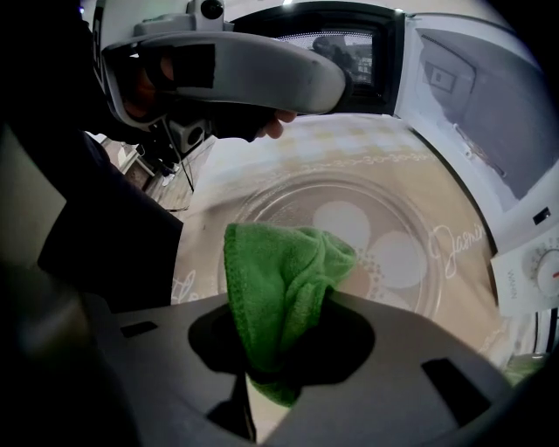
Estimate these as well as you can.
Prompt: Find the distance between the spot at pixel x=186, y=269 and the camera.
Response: about 15.4 centimeters

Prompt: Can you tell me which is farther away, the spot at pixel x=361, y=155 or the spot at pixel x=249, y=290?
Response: the spot at pixel x=361, y=155

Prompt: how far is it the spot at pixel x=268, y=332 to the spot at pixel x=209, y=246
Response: about 13.8 centimeters

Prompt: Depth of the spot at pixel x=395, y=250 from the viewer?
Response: about 10.9 centimeters

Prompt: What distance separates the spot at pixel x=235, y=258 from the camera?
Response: about 6.3 centimeters

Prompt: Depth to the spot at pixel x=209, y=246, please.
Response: about 16.2 centimeters

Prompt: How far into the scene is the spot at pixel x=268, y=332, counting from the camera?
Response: about 6.1 centimeters

